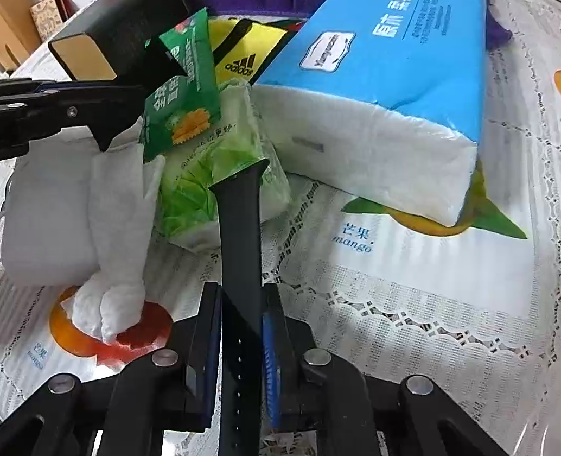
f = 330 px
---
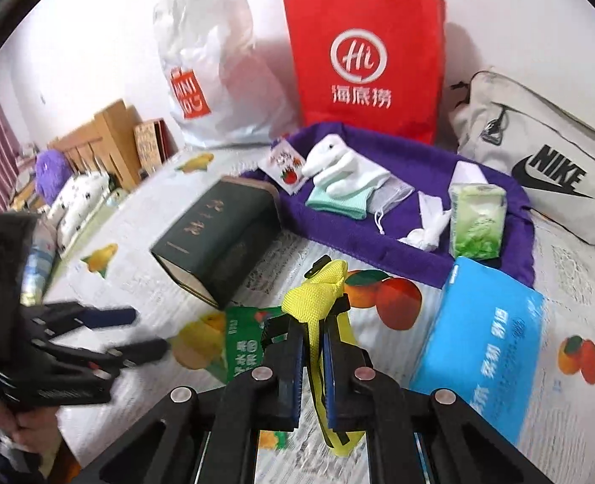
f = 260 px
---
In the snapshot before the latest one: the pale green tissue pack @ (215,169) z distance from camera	13.3cm
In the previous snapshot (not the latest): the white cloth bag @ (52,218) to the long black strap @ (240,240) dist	8.7cm
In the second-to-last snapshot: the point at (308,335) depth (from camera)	9.6cm
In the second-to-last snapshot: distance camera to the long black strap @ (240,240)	11.4cm
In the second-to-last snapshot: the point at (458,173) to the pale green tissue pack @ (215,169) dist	9.4cm
